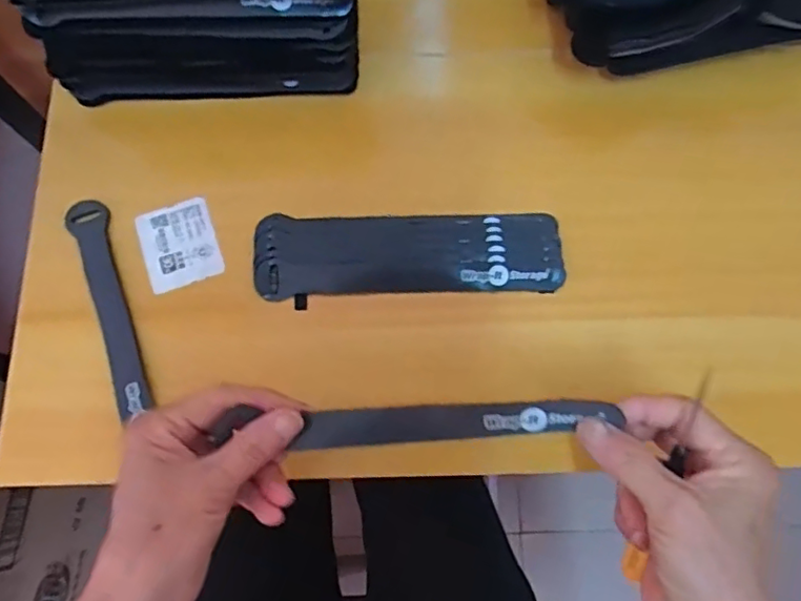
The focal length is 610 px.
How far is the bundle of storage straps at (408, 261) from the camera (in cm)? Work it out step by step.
Endpoints: (253, 261), (564, 261)
Real span ~ 20.9 cm
Apparent span = 564 - 253 = 311 px
Distance = focal length * real span / apparent span = 610 * 20.9 / 311 = 41.0 cm
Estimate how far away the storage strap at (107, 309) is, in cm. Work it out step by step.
Endpoints: (83, 200), (133, 416)
Real span ~ 14.4 cm
Apparent span = sqrt((133 - 83)**2 + (416 - 200)**2) = 222 px
Distance = focal length * real span / apparent span = 610 * 14.4 / 222 = 39.6 cm
